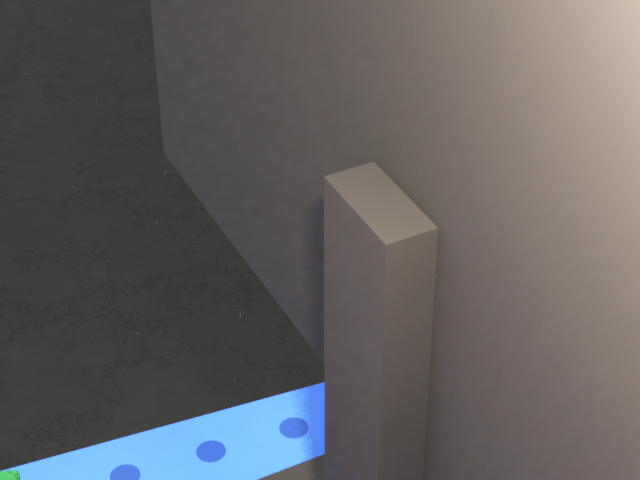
**What's the depth of the spot at x=193, y=171 in this frame? A rough figure will do.**
~86 cm.

**What's the depth of the spot at x=386, y=190 in this frame? A rough figure will do.**
~59 cm.

**What's the depth of the spot at x=554, y=457 in this frame? A rough figure will do.**
~54 cm.

**What's the depth of the spot at x=457, y=326 in this frame? A rough figure will do.**
~58 cm.

**What's the depth of the spot at x=110, y=152 in this frame? A rough figure will do.**
~231 cm.

**What's the depth of the spot at x=243, y=249 in this frame? A rough figure will do.**
~82 cm.

